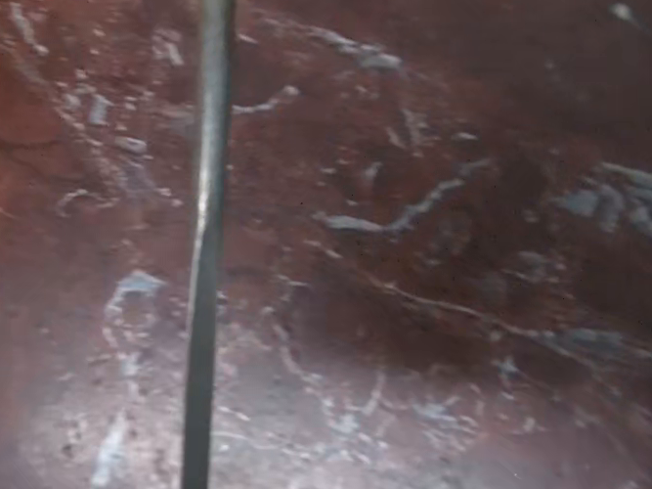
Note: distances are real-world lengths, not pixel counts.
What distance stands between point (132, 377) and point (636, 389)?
0.112m

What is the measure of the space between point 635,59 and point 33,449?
0.551 ft

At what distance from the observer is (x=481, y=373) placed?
159mm

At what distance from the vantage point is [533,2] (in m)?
0.147

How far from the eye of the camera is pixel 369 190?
0.156m

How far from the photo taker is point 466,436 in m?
0.161

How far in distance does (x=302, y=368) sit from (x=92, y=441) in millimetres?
60

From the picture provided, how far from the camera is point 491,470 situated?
0.531 ft

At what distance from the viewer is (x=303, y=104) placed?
0.506 ft

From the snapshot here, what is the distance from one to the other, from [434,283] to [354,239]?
0.019m

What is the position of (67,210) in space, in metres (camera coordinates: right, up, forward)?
(-0.068, 0.008, 0.163)

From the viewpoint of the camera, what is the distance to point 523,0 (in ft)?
0.484

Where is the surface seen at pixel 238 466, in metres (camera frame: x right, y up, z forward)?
(-0.023, -0.050, 0.167)

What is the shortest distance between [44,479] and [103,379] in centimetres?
3.2

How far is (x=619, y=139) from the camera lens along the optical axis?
0.150 m

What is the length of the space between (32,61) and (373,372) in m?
0.112

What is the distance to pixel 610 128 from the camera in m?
0.150

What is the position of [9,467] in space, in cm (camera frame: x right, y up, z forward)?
(-8.8, -5.7, 17.5)
